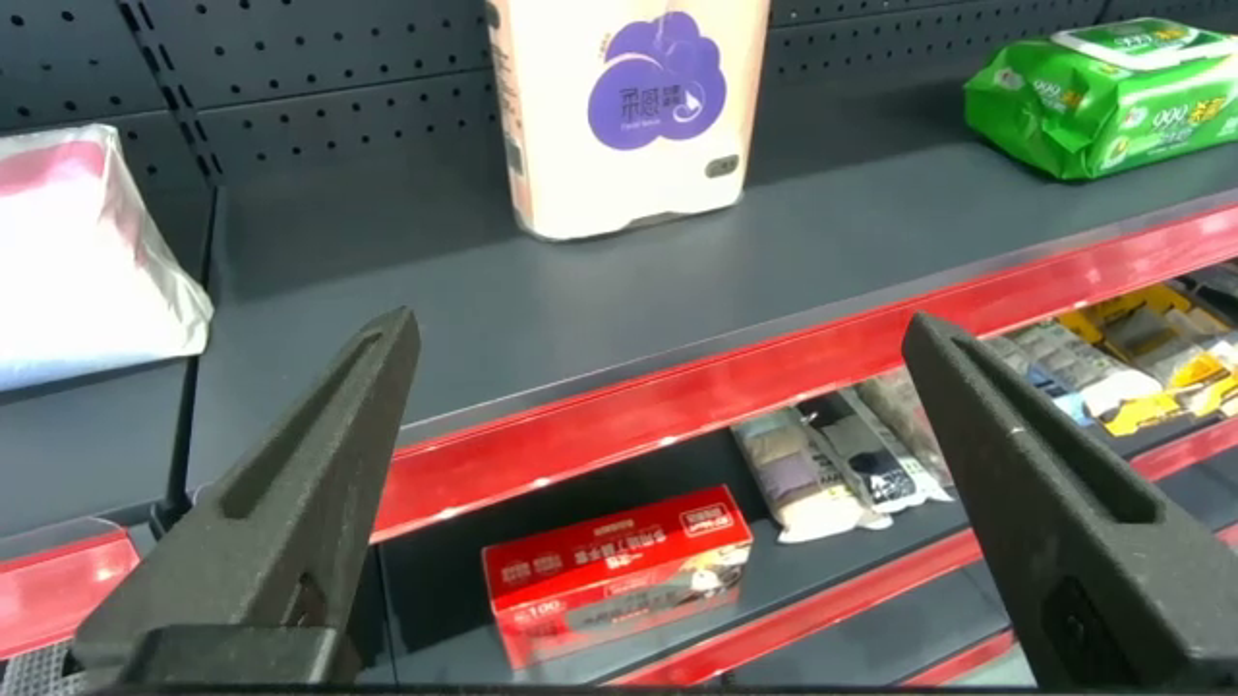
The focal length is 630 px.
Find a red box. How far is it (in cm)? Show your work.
Position in the image: (600, 579)
Edge pixels: (493, 611), (748, 532)
Size in pixels = √((748 - 493)² + (611 - 532)²) = 267 px
True size ≈ 24.2 cm
Distance from the camera = focal length × true size / size in pixels = 630 × 24.2 / 267 = 57.1 cm
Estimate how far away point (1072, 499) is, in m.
0.08
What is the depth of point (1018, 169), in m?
0.48
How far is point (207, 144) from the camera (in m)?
0.47
